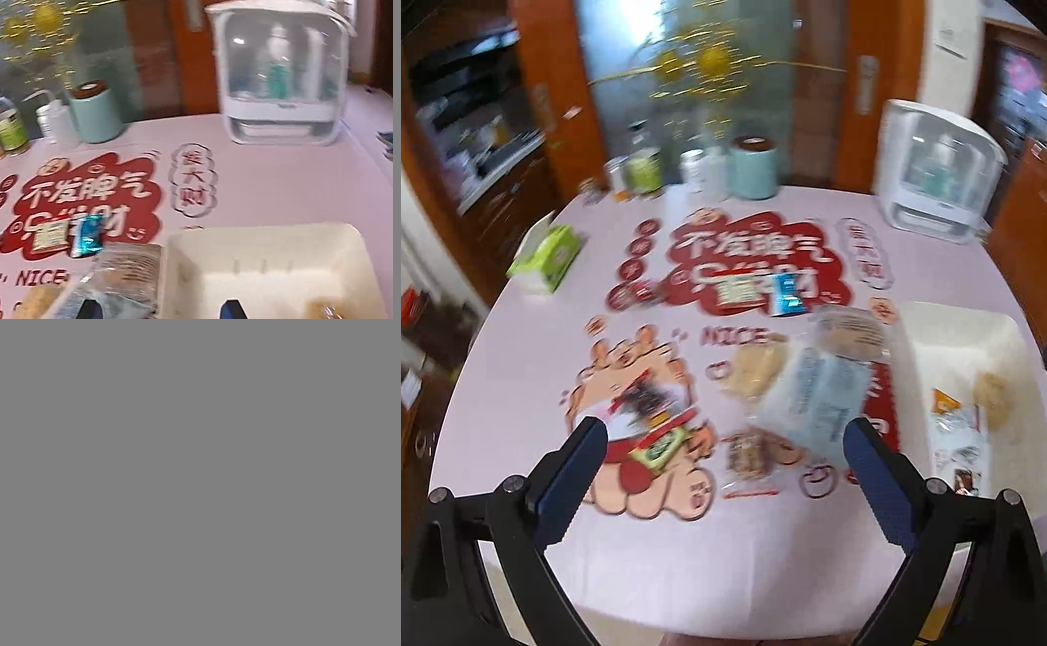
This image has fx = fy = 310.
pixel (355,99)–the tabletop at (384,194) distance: 2.448 metres
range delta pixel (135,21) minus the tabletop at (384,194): 0.183 metres
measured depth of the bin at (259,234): 0.357 metres
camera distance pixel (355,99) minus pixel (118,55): 1.829 metres
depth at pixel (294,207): 0.498 metres
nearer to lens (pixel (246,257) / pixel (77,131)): pixel (246,257)
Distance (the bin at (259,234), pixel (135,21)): 0.593 metres
